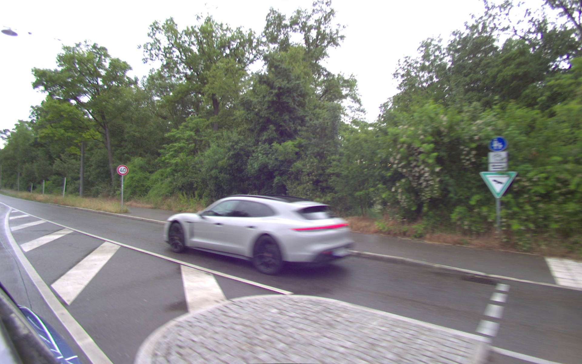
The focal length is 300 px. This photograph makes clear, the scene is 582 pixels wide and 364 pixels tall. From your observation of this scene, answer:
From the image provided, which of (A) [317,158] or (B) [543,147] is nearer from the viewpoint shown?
(B) [543,147]

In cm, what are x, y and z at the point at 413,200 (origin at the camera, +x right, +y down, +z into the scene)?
(424, 64, 1006)

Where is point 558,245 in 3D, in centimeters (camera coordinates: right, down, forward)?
(702, 161, 781)

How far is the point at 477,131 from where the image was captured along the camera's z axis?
8.77m

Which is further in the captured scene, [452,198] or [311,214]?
[452,198]

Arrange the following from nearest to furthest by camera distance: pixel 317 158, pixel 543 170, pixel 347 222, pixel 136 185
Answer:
1. pixel 347 222
2. pixel 543 170
3. pixel 317 158
4. pixel 136 185

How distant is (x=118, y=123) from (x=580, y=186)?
168 ft

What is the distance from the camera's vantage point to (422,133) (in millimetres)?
9562

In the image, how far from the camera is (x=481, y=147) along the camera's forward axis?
934cm

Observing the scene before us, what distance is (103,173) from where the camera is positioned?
40.0 metres

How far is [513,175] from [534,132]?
1.98 metres

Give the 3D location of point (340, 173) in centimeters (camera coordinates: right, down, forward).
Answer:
(243, -30, 1351)

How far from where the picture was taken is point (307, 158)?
15861 millimetres

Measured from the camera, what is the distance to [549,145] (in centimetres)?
869

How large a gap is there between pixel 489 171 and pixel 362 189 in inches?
193

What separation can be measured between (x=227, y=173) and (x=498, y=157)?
49.4 feet

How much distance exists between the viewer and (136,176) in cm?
3010

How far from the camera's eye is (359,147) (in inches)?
490

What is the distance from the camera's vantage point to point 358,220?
17.3ft

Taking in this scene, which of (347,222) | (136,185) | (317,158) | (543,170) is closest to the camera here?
(347,222)

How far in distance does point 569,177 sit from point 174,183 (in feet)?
77.4

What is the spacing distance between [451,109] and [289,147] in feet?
25.8
